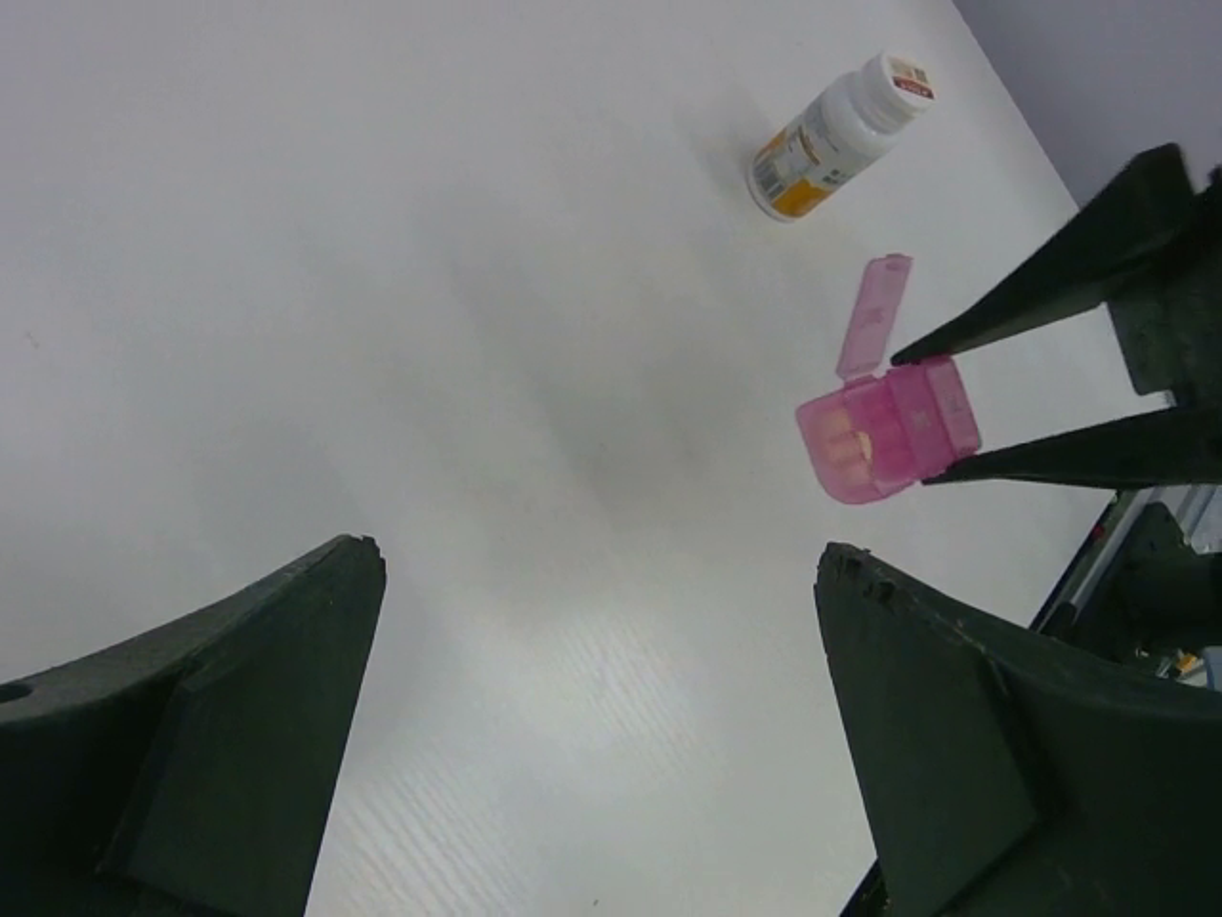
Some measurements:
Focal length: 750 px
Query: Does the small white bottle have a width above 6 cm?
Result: nope
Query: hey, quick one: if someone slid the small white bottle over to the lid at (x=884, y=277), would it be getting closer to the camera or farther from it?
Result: closer
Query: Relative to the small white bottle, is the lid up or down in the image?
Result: down
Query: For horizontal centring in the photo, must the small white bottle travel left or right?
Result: left
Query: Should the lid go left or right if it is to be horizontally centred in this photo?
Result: left
